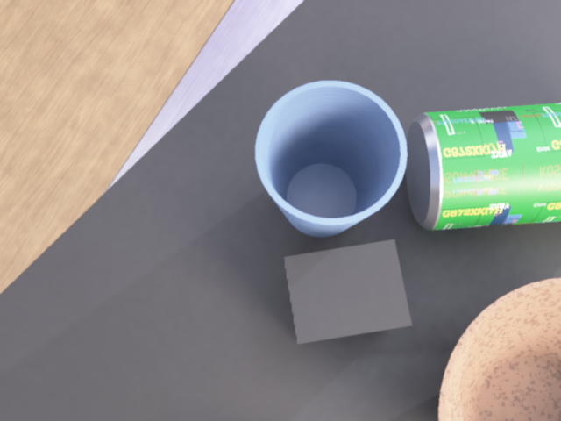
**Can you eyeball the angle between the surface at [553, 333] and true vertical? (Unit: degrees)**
31 deg.

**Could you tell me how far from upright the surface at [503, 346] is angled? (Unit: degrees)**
32 deg.

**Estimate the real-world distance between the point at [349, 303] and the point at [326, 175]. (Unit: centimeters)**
10 cm.

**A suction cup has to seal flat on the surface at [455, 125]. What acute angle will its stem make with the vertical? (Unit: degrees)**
29 deg.

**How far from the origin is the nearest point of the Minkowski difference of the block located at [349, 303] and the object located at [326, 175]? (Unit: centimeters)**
1 cm.

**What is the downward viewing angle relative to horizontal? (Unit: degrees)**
77 deg.

